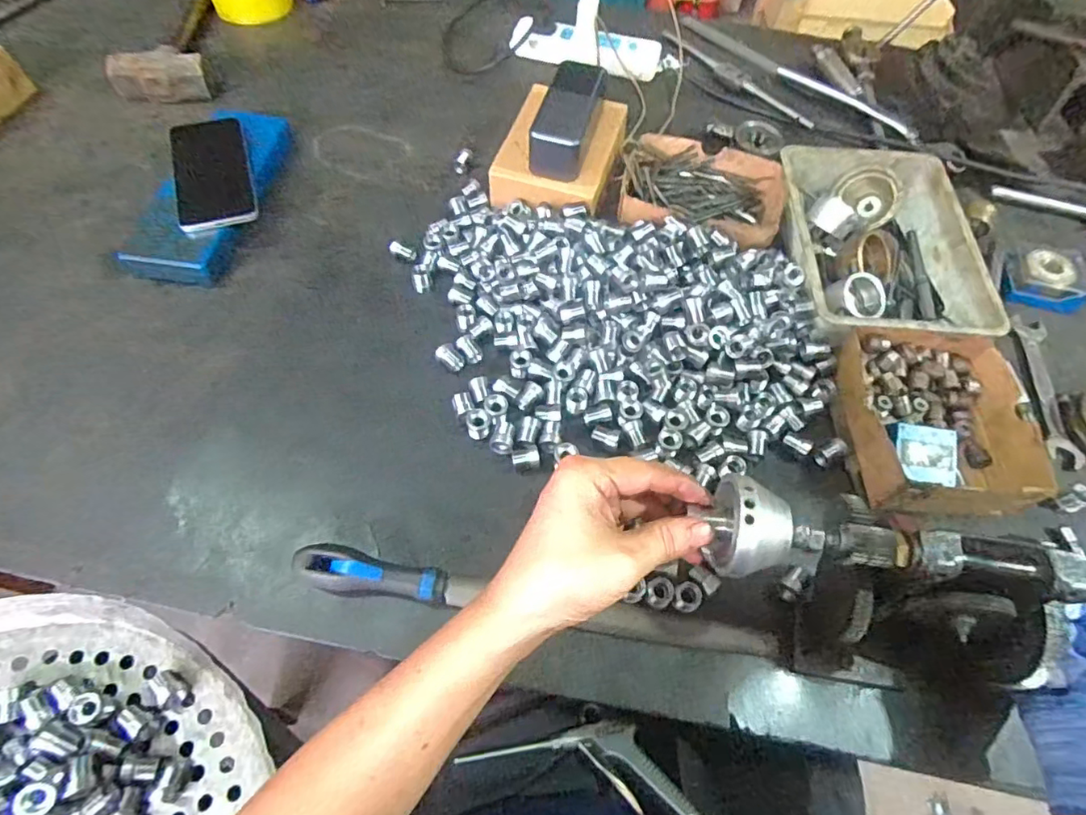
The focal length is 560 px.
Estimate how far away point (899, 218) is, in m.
0.552
